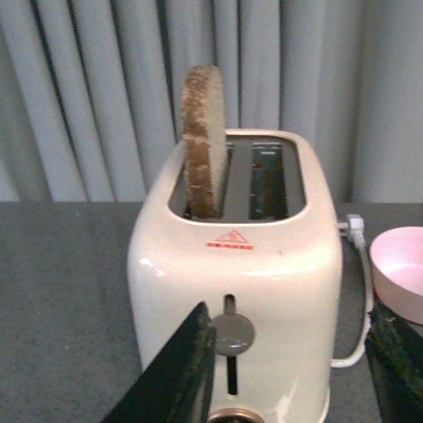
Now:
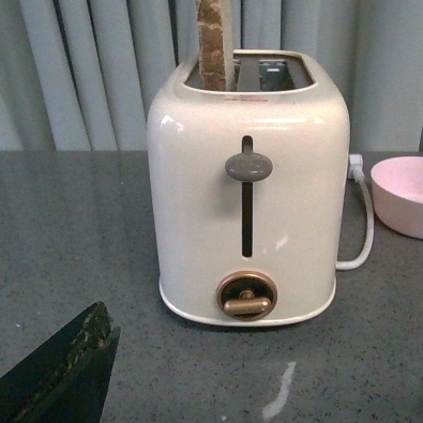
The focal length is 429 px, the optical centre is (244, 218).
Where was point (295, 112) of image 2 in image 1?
[280, 263]
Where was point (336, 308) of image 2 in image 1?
[330, 419]
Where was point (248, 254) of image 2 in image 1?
[234, 392]
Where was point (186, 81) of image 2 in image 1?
[171, 198]
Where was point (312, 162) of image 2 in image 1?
[299, 311]
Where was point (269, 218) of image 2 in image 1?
[255, 363]
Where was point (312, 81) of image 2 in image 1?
[303, 197]
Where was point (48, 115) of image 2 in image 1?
[44, 168]
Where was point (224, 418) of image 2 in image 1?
out of view
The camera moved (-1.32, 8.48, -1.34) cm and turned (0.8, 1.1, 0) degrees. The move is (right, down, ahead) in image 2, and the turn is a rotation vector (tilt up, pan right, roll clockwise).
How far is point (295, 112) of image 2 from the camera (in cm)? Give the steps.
Match in image 1: (280, 263)
Lens distortion: small
Corrected for the turn = (280, 263) rotated by (-0.8, -1.1, 0) degrees = (272, 269)
Shift in y = 269 − 112 = 157 px
Pixels from centre = 269 − 218 = 51 px
Depth = (focal length × move down − pixels from centre × move ahead) ÷ shift = (429 × 8.48 − 51 × (-1.34)) ÷ 157 = (3637.92 − (-68.34)) ÷ 157 = 3706.26 ÷ 157 = 23.6 cm
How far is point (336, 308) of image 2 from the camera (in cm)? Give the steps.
Match in image 1: (330, 419)
Lens distortion: small
Corrected for the turn = (330, 419) rotated by (-0.8, -1.1, 0) degrees = (322, 426)
Shift in y = 426 − 308 = 118 px
Pixels from centre = 426 − 218 = 208 px
Depth = (focal length × move down − pixels from centre × move ahead) ÷ shift = (429 × 8.48 − 208 × (-1.34)) ÷ 118 = (3637.92 − (-278.72)) ÷ 118 = 3916.64 ÷ 118 = 33.2 cm
